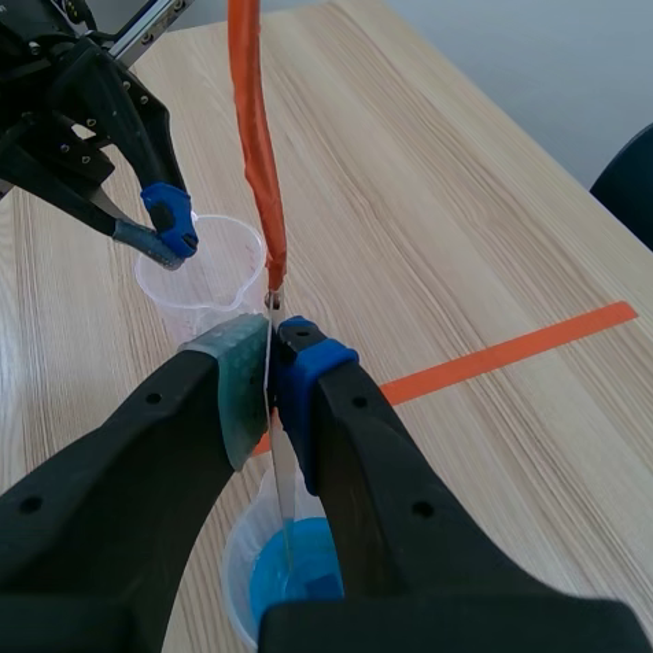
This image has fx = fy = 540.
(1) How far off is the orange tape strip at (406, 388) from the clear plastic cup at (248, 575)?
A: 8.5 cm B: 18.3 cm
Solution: B
